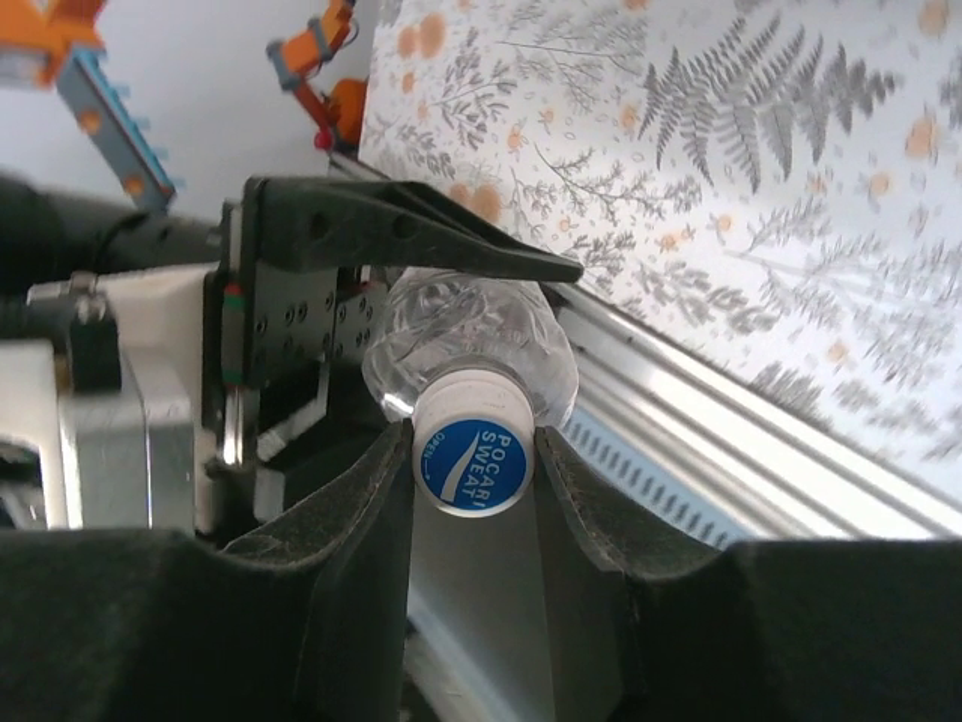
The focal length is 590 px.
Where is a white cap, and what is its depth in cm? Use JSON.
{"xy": [472, 420], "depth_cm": 13.2}
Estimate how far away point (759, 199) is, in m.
0.37
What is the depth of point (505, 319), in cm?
18.4
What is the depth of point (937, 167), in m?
0.30
